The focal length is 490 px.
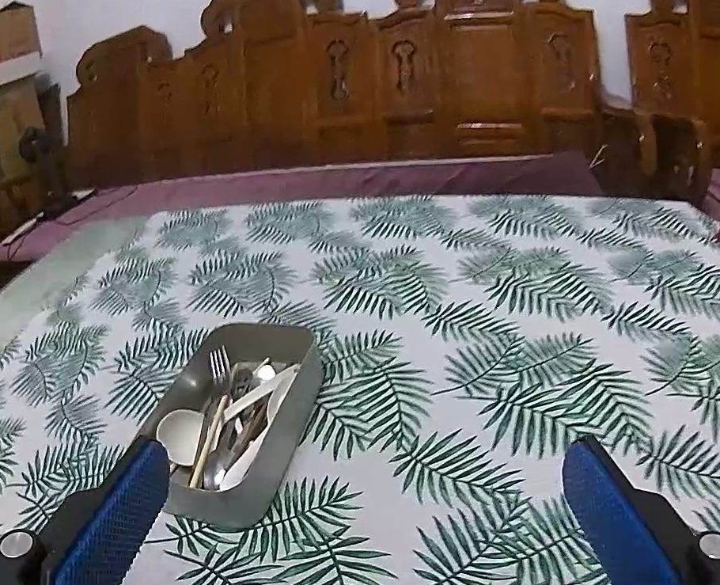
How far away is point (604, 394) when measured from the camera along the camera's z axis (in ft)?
1.368

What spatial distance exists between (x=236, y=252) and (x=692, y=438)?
27.86 inches

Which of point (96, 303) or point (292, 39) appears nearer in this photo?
point (96, 303)

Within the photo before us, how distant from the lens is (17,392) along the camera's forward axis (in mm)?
547

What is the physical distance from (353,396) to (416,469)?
11.1 cm

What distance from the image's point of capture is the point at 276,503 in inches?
14.75

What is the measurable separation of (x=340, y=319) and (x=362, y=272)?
11.0 centimetres

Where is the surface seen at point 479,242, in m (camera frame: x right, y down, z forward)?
(0.178, -0.075, 0.708)

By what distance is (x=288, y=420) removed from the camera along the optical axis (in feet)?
1.333

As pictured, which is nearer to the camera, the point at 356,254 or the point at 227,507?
the point at 227,507

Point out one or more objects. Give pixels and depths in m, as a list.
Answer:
- white spoon [178,431]: 0.415 m
- fork [218,367]: 0.505 m
- tabletop [527,343]: 0.499 m
- metal tray [289,414]: 0.411 m

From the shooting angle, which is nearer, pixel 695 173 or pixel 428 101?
pixel 695 173

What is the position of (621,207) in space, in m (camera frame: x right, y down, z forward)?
(0.459, -0.153, 0.762)

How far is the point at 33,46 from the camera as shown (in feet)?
5.652

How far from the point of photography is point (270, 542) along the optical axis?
33.9 cm

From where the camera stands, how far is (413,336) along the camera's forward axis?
0.543m

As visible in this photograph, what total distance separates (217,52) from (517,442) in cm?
166.8

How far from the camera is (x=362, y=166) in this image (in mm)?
1469
